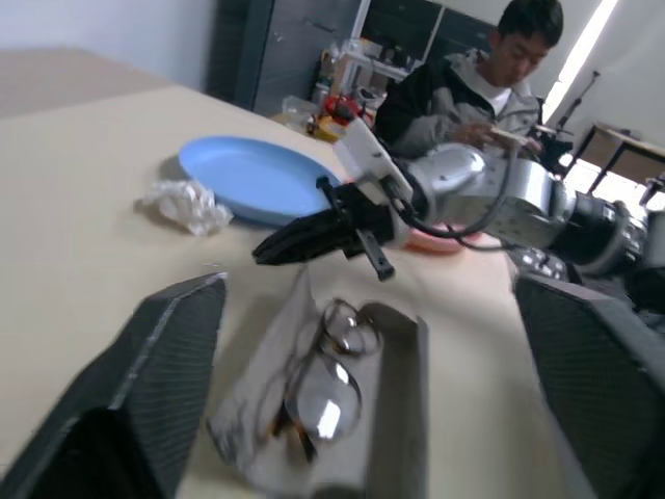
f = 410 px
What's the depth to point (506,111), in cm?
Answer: 135.4 cm
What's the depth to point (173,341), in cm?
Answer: 7.2 cm
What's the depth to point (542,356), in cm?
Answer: 8.8 cm
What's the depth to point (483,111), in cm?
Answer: 131.9 cm
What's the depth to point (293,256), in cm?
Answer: 31.5 cm
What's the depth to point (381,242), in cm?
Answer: 32.5 cm
